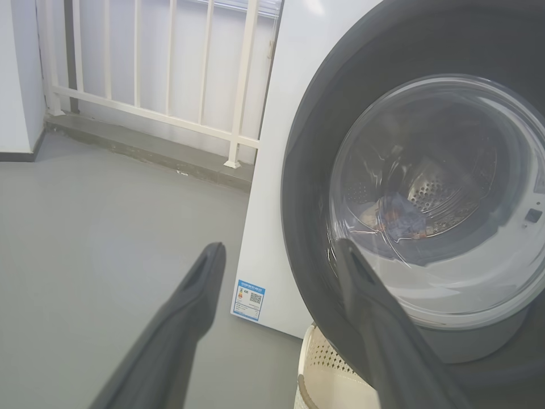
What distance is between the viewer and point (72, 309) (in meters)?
0.648

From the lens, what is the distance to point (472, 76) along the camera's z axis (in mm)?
348

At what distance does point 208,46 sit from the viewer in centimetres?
110.1

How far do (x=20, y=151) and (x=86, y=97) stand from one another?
39.0cm

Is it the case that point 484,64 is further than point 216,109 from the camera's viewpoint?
No

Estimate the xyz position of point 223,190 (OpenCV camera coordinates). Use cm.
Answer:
(-22.8, -6.6, 131.2)

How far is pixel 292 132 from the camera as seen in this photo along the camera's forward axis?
1.456 feet

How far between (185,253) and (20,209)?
594 millimetres

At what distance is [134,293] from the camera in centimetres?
71.6

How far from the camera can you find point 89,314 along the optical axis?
0.644m

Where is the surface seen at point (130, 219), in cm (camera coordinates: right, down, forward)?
(-49.5, 5.4, 99.2)

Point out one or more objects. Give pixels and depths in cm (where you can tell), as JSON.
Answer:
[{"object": "white railing", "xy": [138, 76], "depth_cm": 125.8}, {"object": "door", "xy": [436, 199]}]

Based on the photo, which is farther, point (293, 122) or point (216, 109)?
point (216, 109)

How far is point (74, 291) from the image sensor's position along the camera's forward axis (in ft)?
2.275

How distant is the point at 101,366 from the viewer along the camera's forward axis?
0.547m

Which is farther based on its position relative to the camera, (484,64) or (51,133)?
(51,133)

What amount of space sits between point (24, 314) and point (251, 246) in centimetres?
52.8

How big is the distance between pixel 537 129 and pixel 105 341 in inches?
33.80
